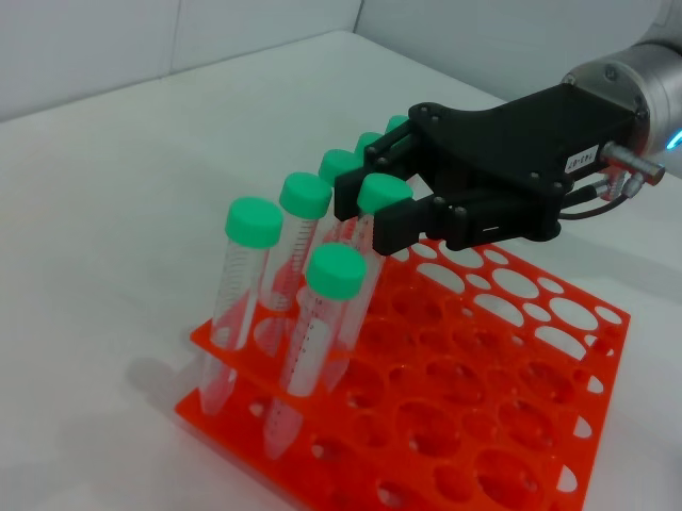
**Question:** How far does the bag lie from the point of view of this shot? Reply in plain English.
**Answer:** I can't find the bag in this picture.

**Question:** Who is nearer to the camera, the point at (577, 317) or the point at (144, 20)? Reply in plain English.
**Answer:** It's the point at (577, 317).

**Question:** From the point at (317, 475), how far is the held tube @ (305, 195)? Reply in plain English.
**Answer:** Estimated: 12.6 centimeters.

